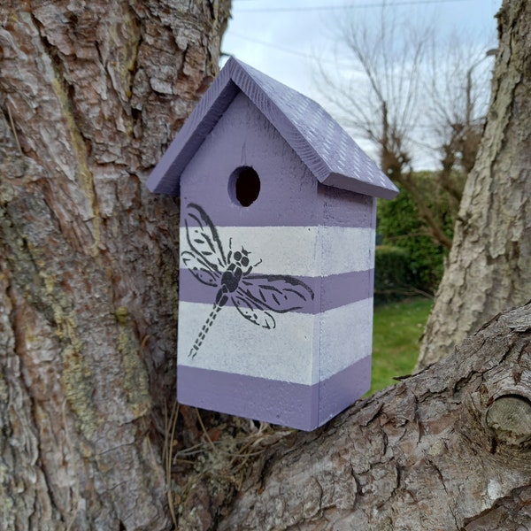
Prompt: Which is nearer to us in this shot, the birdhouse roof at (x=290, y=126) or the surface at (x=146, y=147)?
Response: the birdhouse roof at (x=290, y=126)

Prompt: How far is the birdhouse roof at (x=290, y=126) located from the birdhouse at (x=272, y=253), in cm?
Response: 8.3 cm

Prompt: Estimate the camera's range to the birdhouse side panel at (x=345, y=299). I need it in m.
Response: 0.514 m

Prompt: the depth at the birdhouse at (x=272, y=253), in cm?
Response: 49.0 cm

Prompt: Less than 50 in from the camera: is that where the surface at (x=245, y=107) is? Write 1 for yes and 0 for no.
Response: 1

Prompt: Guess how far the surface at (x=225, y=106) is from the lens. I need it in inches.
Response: 20.1 in

